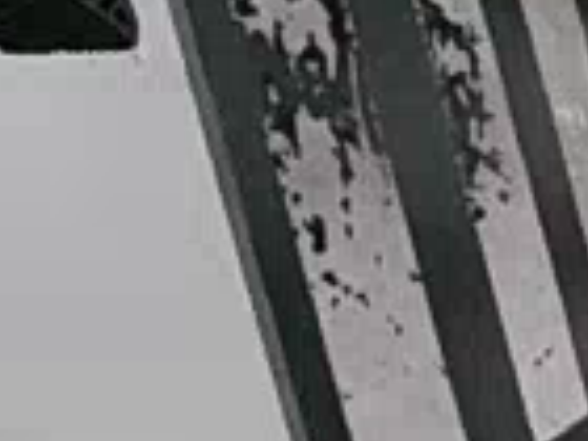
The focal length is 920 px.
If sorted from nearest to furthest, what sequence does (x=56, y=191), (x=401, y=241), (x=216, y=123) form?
1. (x=56, y=191)
2. (x=216, y=123)
3. (x=401, y=241)

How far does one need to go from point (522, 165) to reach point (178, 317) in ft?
7.56

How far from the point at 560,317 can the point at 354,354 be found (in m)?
1.02

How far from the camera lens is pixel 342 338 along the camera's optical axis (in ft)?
5.85

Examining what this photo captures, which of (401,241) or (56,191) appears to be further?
(401,241)

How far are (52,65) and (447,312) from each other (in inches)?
68.13

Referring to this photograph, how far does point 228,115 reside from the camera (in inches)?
68.10

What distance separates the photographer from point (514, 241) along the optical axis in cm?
248.1

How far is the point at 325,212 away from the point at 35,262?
1449mm

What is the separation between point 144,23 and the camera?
0.51 meters

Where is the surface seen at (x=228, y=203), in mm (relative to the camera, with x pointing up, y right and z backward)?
(26, -104, -1659)

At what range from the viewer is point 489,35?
2.71 metres

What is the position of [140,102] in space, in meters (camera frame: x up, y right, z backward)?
(0.058, -0.073, -0.494)

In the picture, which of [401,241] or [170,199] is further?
[401,241]

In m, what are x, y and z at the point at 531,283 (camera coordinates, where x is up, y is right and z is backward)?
(-0.173, 0.663, -2.489)

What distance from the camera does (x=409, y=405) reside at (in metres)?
1.88

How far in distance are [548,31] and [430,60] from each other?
91.5cm

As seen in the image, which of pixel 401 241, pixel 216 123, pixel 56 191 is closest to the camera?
pixel 56 191

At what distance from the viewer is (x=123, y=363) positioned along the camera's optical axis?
0.43 meters

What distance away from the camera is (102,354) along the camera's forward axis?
42.7 centimetres

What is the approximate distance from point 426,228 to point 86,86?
5.654ft

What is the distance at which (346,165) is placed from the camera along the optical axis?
1962 mm
